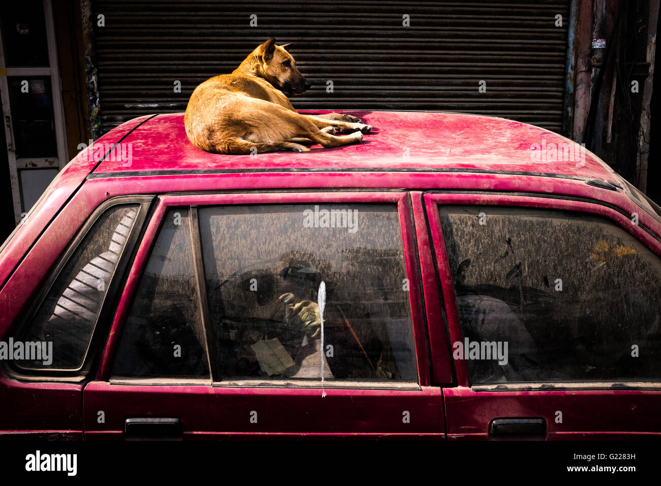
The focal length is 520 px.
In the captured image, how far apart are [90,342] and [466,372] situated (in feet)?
3.84

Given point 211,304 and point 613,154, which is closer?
point 211,304

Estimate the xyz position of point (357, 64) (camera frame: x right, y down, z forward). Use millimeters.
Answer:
(313, -2048, 5922)

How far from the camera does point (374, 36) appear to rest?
5.87 meters

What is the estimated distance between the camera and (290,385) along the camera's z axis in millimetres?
1598

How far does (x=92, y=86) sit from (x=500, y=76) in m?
4.65

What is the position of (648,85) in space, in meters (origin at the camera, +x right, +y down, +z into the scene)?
(3.77, -1.86, 6.11)

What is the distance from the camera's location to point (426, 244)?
1628mm

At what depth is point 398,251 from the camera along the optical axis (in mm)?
1643

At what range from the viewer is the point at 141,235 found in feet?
5.39

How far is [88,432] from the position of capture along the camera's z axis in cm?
155

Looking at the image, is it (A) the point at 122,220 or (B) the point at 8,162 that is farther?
(B) the point at 8,162

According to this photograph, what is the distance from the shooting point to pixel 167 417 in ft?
5.11

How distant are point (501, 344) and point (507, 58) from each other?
17.2 feet

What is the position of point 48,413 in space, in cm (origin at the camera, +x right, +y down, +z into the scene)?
(-85, 52, 156)

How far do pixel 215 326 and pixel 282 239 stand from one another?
35cm

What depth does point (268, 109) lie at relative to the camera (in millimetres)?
2348

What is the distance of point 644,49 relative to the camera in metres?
5.95

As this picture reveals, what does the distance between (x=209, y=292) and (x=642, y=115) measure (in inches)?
251

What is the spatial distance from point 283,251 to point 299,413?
50 cm

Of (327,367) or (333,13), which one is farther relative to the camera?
(333,13)
